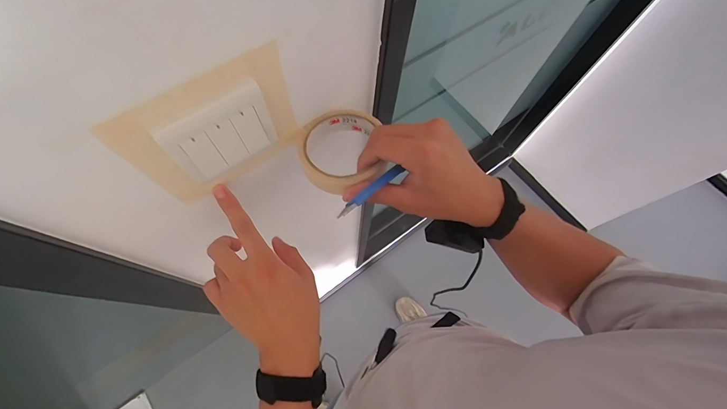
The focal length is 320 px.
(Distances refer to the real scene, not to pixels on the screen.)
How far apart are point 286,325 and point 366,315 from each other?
1144 millimetres

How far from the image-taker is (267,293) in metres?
0.33

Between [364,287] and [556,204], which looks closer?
[364,287]

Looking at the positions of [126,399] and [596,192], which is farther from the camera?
[596,192]

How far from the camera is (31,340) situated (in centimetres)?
129.5

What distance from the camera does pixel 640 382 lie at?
0.691 ft

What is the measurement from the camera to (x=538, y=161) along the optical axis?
1.69 metres

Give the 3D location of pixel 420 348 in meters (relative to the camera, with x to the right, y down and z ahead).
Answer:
(0.077, 0.195, 0.441)

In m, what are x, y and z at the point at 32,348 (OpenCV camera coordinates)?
(-1.315, 0.571, 1.296)

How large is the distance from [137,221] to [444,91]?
2046mm

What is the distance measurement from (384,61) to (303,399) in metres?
0.34

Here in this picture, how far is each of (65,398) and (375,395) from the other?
64.00 inches

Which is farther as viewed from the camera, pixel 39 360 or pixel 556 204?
pixel 556 204

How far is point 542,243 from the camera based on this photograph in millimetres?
375

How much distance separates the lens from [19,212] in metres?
0.22

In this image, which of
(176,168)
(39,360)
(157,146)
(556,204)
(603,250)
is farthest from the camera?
(556,204)

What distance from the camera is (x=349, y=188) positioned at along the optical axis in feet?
1.04

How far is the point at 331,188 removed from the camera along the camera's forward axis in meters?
0.33

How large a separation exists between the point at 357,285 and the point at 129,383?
40.86 inches

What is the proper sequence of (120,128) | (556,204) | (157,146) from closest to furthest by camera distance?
(120,128) → (157,146) → (556,204)

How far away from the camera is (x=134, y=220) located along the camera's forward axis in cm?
30.9

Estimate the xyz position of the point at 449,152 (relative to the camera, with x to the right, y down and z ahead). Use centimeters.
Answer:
(7.7, -4.7, 29.0)

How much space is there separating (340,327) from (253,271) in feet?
3.62
